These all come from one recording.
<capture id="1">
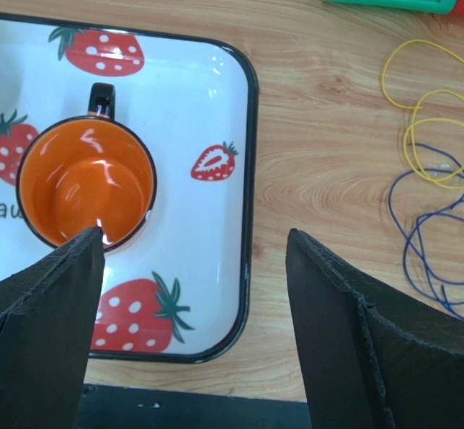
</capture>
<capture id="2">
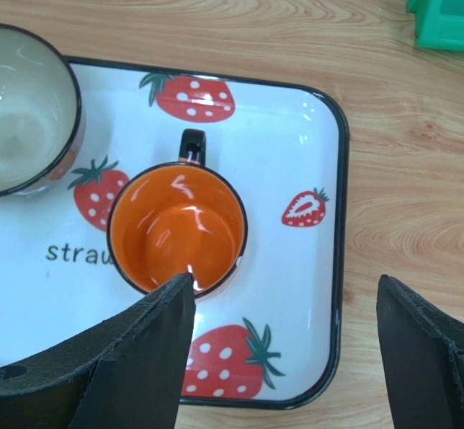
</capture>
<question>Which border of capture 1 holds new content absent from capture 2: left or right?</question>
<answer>right</answer>
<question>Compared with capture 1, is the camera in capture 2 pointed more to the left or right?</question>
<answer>left</answer>
